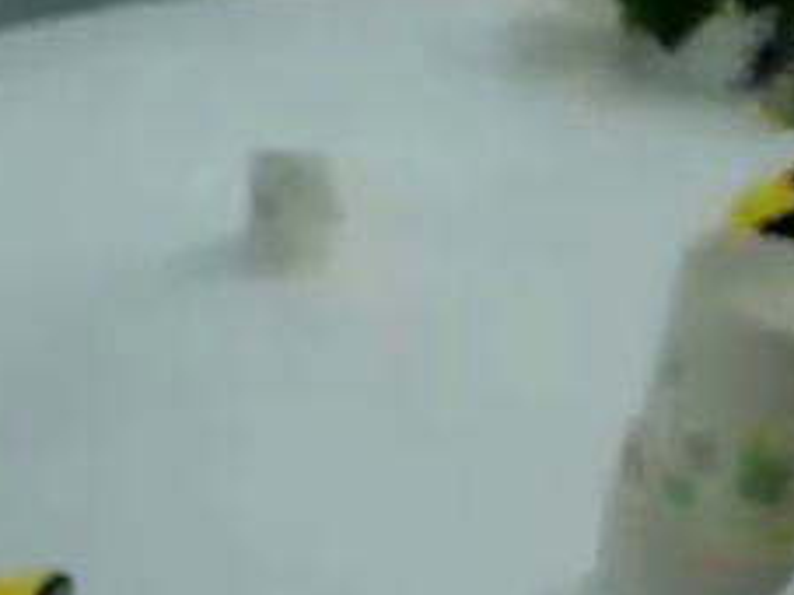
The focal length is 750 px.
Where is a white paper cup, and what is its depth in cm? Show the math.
Pixel: (292, 187)
Edge pixels: (250, 210), (341, 210)
Size in the image = 341 - 250 = 91 px
True size ~ 5.7 cm
Depth = focal length * true size / size in the image = 750 * 5.7 / 91 = 47.0 cm
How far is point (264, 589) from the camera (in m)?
0.280
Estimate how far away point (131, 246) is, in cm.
47.8
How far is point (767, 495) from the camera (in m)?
0.184
